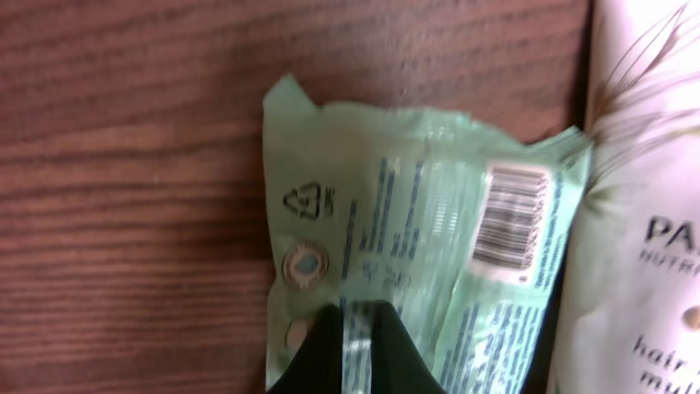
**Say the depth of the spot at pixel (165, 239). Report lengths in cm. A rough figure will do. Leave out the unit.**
11

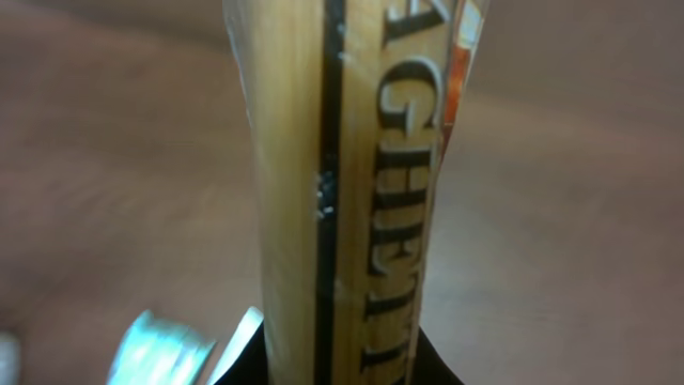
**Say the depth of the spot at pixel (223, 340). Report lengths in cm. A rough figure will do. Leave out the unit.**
35

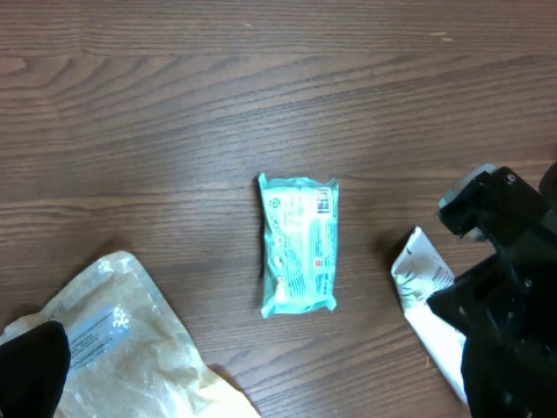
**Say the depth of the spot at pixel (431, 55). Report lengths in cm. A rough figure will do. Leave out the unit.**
41

